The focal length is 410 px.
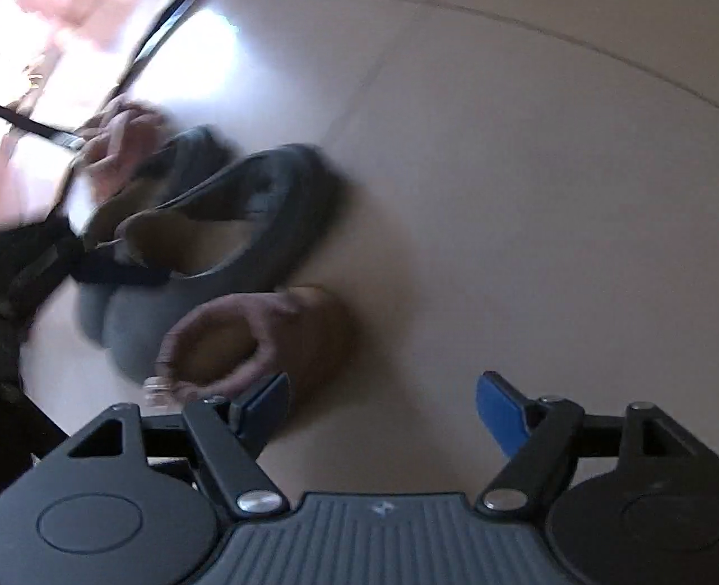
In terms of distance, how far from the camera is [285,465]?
0.973 feet

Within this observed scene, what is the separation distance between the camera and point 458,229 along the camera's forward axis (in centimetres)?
27.1

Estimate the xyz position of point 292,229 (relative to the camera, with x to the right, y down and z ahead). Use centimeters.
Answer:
(-5.1, -4.8, 31.5)

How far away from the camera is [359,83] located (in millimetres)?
342

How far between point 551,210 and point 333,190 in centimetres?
16.9

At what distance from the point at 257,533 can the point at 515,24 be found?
1.212ft

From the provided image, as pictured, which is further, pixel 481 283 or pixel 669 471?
pixel 481 283

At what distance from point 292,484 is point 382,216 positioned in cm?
21.1

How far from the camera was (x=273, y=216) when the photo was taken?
1.029 ft

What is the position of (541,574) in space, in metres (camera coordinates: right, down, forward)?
(0.021, 0.034, 0.039)

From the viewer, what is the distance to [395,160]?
30.6 cm

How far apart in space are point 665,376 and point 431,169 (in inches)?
8.27

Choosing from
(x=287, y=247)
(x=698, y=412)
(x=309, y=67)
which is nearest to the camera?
(x=698, y=412)

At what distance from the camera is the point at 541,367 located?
22.8 cm

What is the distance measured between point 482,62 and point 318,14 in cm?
22.6

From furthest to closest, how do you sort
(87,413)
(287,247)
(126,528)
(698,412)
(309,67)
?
1. (87,413)
2. (309,67)
3. (287,247)
4. (698,412)
5. (126,528)

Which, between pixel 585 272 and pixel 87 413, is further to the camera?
pixel 87 413

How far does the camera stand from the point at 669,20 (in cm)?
20.8

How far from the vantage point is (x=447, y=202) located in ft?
0.91

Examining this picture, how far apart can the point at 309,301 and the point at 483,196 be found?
0.447 ft

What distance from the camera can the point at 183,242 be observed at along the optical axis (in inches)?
14.09

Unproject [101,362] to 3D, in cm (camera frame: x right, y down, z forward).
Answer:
(-33.0, 9.0, 45.7)
